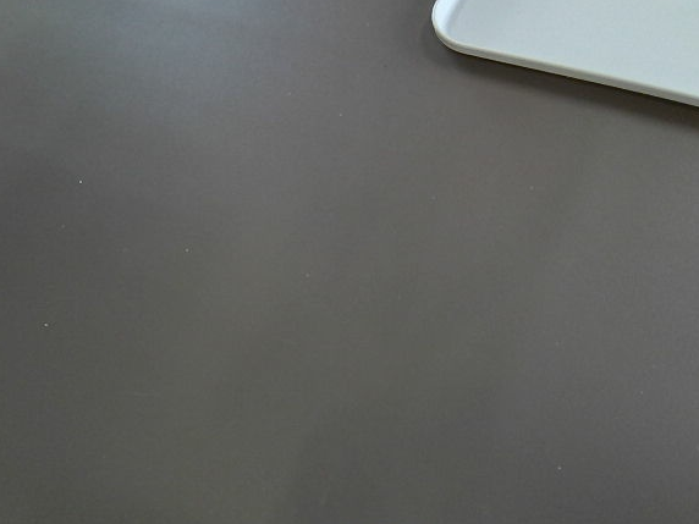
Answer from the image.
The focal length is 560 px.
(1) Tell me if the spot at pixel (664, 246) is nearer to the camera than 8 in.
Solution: no
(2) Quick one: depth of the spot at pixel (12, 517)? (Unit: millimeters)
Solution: Approximately 306 mm.
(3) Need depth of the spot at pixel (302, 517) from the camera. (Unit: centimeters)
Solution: The depth is 28.2 cm.
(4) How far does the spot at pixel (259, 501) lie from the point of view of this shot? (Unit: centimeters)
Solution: I'd say 28.8 cm.
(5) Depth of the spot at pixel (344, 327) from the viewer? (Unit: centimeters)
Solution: Approximately 32.1 cm.
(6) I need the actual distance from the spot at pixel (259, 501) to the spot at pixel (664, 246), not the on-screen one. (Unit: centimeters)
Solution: My estimate is 25.4 cm.
